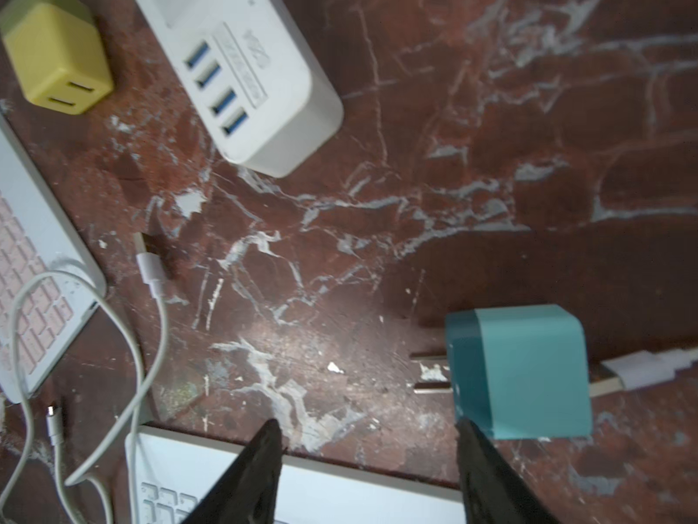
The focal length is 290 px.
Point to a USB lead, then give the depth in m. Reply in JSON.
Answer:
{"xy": [646, 370], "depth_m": 0.097}

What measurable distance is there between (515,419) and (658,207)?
0.089 m

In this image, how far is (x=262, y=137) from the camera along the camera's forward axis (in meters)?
0.118

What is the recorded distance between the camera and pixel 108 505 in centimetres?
22.7

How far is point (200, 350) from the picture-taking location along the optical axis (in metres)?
0.183

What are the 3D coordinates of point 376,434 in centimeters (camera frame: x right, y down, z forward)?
(1.4, 8.2, 14.9)

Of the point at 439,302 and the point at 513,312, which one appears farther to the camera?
the point at 439,302

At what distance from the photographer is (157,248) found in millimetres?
186

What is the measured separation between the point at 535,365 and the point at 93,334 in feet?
0.884

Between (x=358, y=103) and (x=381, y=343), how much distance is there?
0.105 meters

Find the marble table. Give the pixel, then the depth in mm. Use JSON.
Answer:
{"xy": [546, 135], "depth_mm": 110}

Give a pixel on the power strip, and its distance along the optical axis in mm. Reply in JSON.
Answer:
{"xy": [252, 86], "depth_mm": 118}

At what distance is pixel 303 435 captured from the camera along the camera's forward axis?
164mm

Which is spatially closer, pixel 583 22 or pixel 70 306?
pixel 583 22

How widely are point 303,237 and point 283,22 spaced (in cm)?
8.2

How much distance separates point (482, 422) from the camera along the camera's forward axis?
0.341 ft

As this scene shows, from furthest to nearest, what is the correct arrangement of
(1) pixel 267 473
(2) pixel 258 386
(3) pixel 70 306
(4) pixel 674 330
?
(3) pixel 70 306 → (2) pixel 258 386 → (4) pixel 674 330 → (1) pixel 267 473

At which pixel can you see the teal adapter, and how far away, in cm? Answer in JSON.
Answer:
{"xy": [525, 372], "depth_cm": 9.8}

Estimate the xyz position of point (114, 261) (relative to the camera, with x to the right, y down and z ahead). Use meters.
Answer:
(-0.151, 0.000, 0.201)

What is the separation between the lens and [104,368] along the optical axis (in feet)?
0.707

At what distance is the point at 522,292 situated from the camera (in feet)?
0.391
